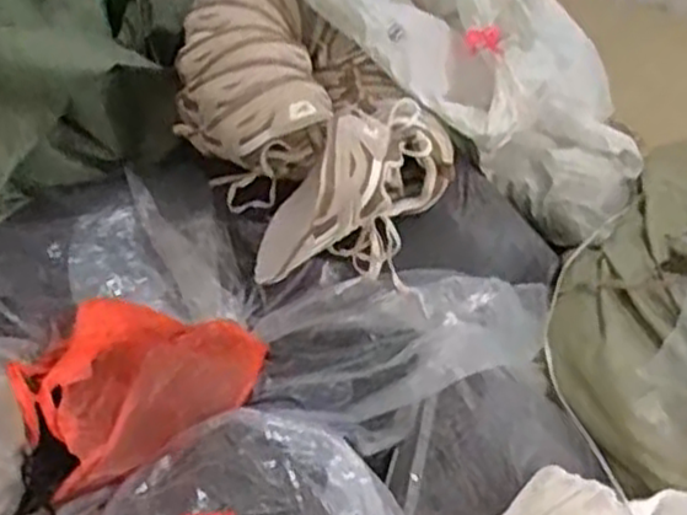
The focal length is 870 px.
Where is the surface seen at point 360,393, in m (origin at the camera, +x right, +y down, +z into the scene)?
(0.019, 0.151, 0.960)

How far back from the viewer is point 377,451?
0.93 m

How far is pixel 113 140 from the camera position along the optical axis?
125.6cm

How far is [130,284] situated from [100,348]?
0.403 ft

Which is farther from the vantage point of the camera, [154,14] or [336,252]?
[154,14]

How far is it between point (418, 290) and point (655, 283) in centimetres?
29.0

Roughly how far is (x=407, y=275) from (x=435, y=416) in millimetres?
216

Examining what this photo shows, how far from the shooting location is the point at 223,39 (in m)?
1.05

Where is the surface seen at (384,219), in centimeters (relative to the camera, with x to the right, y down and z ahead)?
(4.8, -4.5, 103.6)

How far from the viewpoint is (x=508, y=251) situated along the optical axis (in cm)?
119.5

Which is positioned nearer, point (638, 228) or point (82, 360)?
point (82, 360)

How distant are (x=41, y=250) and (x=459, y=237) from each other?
54.3 centimetres

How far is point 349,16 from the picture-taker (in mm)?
1137

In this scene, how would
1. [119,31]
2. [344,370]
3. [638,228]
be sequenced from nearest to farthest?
[344,370], [638,228], [119,31]

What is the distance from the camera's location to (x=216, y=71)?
105.7 cm

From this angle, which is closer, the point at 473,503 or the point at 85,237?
the point at 473,503

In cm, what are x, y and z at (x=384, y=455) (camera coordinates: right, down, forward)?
(4.3, 21.2, 93.2)

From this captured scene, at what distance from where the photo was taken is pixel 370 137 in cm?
95.3

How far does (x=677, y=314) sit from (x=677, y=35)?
54.91 inches

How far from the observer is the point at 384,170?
936mm

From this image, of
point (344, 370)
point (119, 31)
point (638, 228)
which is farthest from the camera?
point (119, 31)

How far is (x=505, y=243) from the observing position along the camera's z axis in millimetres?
1196

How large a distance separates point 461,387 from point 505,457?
91 mm
